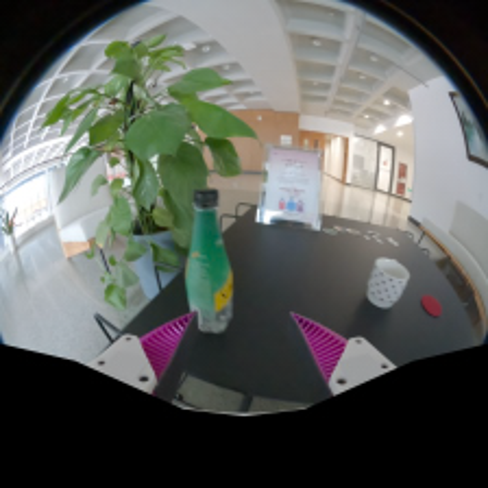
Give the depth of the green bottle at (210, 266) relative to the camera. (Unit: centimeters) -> About 22.3 centimeters
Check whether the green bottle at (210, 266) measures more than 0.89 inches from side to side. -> Yes
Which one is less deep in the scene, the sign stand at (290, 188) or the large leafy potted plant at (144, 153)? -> The large leafy potted plant
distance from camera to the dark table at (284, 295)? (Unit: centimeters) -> About 36.3 centimeters
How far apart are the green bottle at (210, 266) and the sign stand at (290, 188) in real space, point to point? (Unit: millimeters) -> About 594 millimeters
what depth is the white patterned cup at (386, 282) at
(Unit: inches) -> About 11.3 inches
